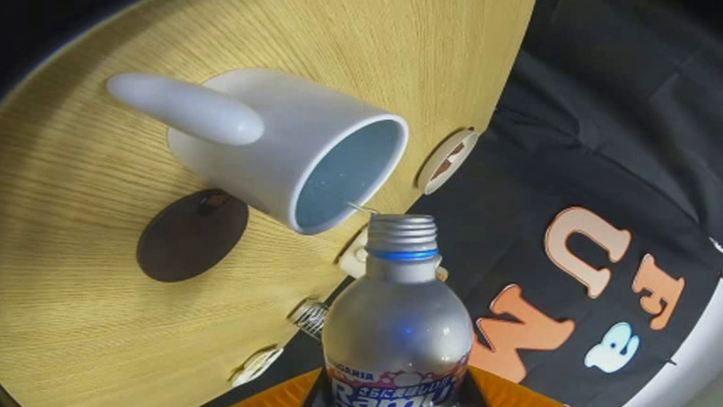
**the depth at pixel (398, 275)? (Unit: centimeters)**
10.9 cm

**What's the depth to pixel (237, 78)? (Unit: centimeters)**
13.7 cm

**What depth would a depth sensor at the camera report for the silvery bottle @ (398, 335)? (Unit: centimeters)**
9.6 cm

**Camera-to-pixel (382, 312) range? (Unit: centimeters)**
10.2 cm

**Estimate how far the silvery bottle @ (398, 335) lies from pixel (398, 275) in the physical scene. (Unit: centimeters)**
2.5 cm

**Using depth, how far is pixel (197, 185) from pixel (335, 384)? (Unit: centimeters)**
15.8 cm

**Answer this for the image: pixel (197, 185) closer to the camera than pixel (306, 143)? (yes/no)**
no

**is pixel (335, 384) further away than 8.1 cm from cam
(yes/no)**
yes

